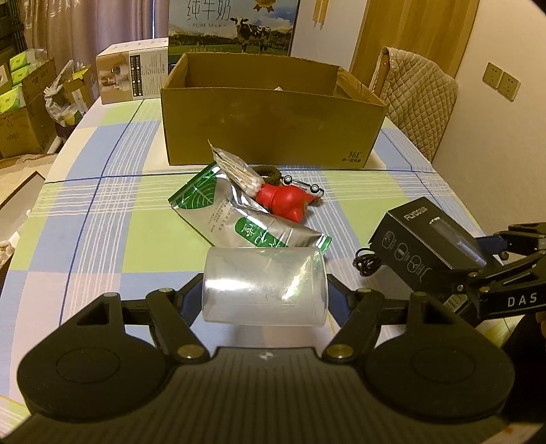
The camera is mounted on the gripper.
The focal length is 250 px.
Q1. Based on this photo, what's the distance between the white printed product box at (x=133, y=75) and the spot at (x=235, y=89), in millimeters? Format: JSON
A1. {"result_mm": 353}

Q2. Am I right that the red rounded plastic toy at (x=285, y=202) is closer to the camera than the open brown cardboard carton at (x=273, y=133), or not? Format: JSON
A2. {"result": true}

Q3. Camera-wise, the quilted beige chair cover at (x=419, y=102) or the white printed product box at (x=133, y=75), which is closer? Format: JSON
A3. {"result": "white printed product box"}

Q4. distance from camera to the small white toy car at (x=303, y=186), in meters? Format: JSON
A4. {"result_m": 0.34}

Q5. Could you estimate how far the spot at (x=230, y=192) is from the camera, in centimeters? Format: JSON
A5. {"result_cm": 30}

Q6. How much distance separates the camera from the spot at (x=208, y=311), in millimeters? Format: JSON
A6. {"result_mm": 127}

